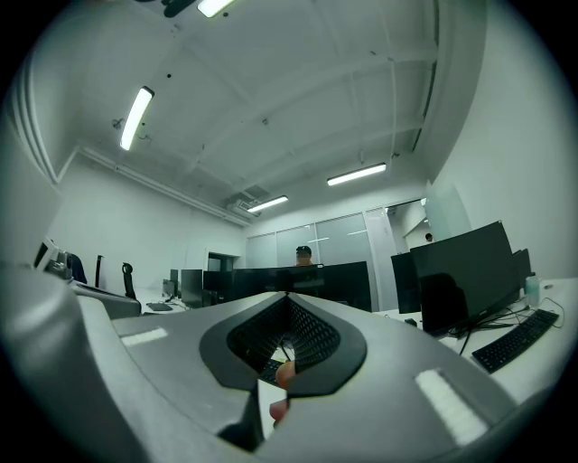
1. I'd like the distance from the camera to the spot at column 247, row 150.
Roughly 251 centimetres.
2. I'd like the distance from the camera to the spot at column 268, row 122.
Roughly 187 centimetres.
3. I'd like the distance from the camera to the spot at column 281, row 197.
Roughly 298 centimetres.
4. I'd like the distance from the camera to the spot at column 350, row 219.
Roughly 290 centimetres.
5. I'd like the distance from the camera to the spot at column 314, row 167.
Roughly 315 centimetres.
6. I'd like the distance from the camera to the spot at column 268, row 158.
Roughly 281 centimetres.
